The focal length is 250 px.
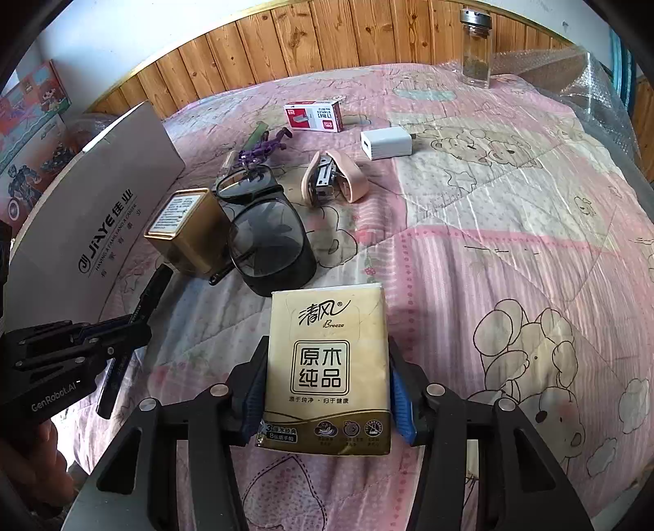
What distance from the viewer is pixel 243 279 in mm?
153

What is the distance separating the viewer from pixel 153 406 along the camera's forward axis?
6.1cm

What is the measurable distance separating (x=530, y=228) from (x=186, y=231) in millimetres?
248

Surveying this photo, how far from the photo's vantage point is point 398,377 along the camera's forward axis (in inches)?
3.38

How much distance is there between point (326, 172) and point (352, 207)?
35 millimetres

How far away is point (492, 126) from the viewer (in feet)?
0.766

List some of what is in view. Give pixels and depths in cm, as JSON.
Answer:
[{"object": "soft tissue pack", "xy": [327, 368], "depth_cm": 9.3}]

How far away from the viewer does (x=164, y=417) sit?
0.061m

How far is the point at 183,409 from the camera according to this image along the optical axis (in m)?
0.066

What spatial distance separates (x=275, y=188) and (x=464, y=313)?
0.153 meters

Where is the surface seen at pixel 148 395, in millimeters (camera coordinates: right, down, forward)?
(-124, 82, 129)

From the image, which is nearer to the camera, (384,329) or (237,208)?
(384,329)

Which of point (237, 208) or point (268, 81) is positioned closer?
point (237, 208)

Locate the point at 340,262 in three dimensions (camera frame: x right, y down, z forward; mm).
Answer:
(9, -9, 159)

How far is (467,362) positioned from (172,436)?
13.6 centimetres

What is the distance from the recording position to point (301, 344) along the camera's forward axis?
0.329ft

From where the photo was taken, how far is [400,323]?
13.1 centimetres

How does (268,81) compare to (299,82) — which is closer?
(299,82)
